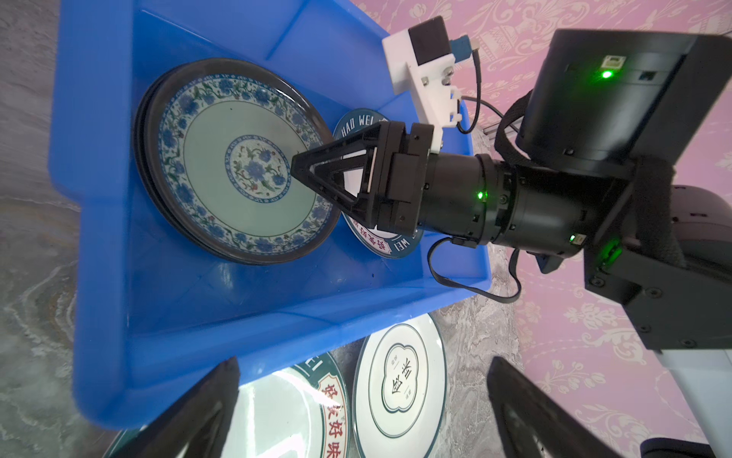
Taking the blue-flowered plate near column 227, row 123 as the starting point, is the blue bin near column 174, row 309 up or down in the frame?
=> Down.
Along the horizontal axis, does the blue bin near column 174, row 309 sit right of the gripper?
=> No.
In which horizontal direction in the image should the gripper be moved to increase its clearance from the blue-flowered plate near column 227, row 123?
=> Right.
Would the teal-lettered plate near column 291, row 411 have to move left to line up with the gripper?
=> No.
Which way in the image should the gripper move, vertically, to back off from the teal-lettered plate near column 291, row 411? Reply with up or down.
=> Up.
